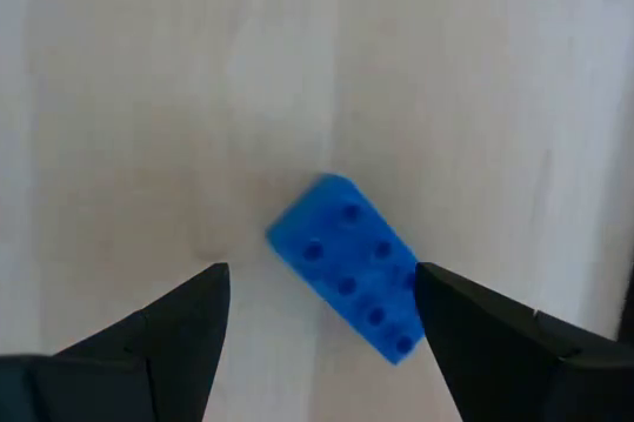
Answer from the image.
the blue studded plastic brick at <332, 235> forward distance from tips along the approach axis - 12 millimeters
